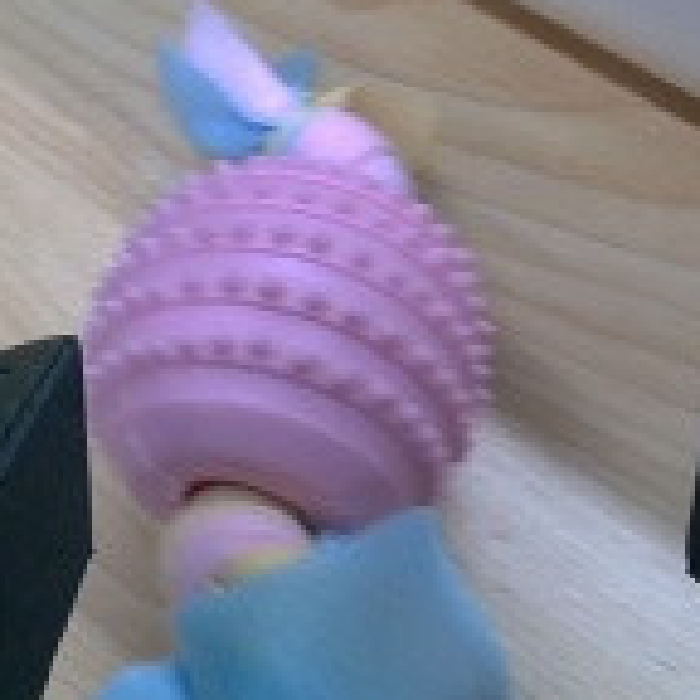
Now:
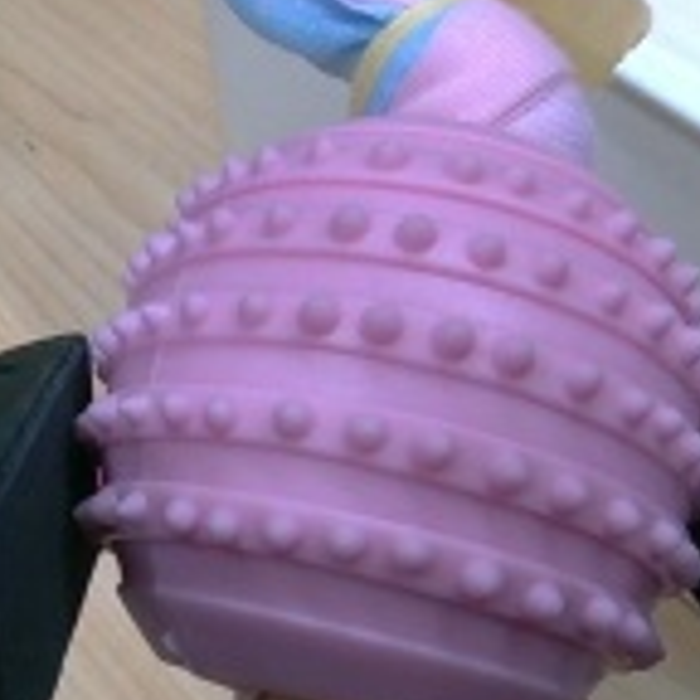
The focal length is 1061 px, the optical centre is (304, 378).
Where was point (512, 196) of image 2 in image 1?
moved
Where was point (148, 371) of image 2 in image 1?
moved
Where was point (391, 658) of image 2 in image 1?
moved
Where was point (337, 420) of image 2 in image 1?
moved
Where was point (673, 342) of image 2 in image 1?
moved
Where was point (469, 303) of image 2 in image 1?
moved
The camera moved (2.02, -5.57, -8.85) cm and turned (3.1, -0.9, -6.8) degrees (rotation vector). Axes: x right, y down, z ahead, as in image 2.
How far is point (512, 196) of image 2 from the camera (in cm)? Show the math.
In image 1: it moved, so can't triangulate
Estimated depth ≈ 7.9 cm
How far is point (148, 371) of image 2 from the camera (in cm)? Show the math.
In image 1: it moved, so can't triangulate
Estimated depth ≈ 8.5 cm
